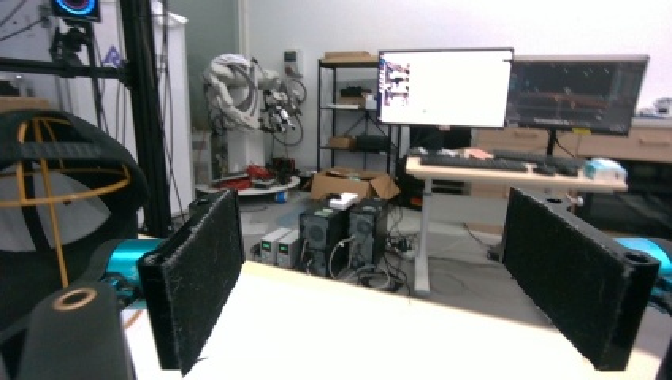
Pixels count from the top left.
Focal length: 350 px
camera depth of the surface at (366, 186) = 8.5 feet
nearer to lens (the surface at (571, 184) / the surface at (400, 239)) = The surface at (571, 184)
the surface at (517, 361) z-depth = 1.2 feet
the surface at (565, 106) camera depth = 5.0 feet
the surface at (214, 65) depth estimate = 9.2 feet
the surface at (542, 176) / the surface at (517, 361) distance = 3.7 feet
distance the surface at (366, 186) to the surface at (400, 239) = 1.9 feet
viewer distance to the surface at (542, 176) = 4.3 feet
